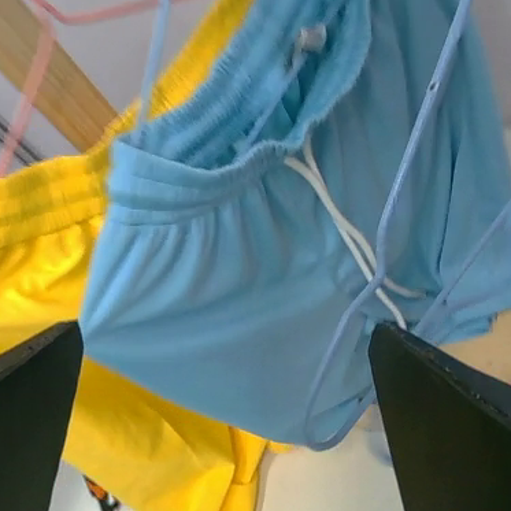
* **end effector lateral offset to the yellow shorts at <30, 248>:** 13 cm to the left
* **distance, fingertips to the light blue shorts at <228, 273>:** 21 cm
* **the yellow shorts at <30, 248> forward distance from tips along the gripper's axis:** 16 cm
